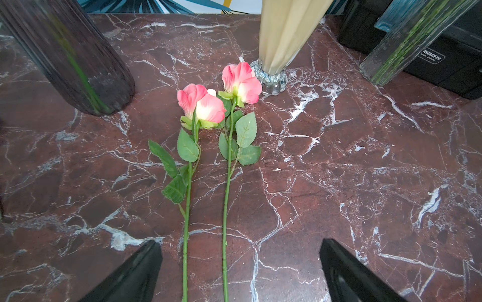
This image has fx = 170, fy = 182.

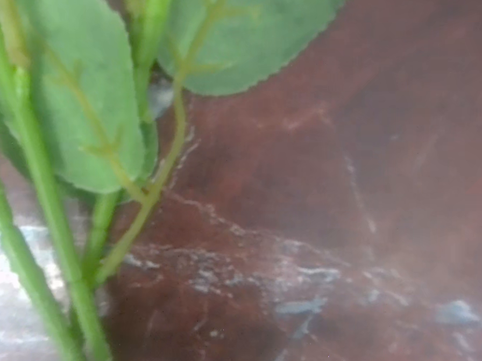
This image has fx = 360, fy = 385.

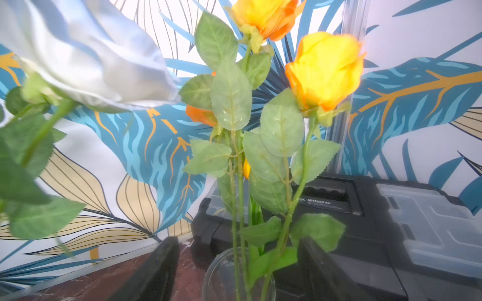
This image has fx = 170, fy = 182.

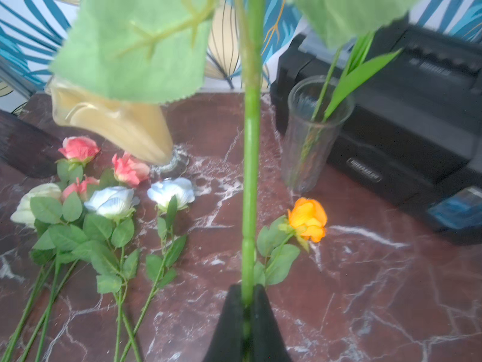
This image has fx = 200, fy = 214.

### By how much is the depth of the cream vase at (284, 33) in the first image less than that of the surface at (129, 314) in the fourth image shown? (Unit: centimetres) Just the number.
11.4

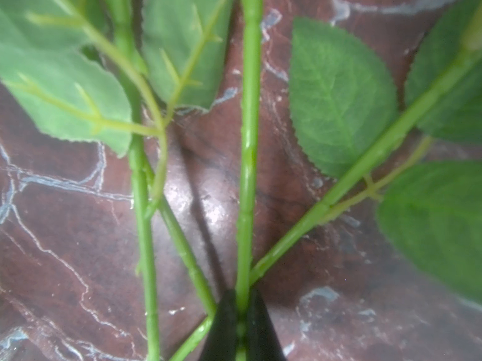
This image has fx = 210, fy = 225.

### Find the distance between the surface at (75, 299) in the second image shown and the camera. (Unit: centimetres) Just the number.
8.6

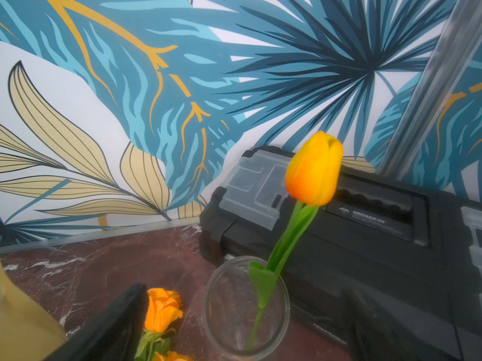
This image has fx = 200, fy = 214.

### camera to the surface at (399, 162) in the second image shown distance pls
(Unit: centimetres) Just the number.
10.0

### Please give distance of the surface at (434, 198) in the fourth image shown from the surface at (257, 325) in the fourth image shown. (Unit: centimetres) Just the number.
35.2

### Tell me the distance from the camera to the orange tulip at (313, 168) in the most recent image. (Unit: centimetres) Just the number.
12.3

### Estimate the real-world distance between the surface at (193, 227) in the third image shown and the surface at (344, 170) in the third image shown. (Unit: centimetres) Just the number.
45.2

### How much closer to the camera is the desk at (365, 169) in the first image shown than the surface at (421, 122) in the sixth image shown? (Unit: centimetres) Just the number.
5.0

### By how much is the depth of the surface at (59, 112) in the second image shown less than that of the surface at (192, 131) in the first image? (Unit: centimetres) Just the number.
20.2

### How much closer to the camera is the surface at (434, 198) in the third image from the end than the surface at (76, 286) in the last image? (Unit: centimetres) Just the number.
11.9

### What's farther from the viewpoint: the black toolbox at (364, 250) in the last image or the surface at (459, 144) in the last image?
surface at (459, 144) in the last image

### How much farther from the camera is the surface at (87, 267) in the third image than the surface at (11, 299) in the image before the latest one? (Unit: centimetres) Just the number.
29.4

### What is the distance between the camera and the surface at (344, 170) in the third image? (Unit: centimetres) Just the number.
50.2

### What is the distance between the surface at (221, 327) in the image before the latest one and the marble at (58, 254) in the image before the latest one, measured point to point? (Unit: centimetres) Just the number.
10.6

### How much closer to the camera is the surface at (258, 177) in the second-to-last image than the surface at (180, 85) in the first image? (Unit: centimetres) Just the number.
25.1

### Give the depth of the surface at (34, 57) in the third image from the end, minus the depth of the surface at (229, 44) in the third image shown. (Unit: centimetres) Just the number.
40.3

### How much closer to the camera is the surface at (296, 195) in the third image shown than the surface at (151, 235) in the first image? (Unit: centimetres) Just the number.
7.9

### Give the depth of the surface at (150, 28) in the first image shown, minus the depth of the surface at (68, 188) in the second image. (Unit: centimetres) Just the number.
30.4

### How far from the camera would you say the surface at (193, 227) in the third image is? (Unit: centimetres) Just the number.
28.3

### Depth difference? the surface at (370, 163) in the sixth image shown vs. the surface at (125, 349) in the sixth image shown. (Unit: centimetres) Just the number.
39.3

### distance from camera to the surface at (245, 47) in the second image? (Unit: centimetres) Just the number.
8.3

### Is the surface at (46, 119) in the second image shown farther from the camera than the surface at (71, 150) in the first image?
no

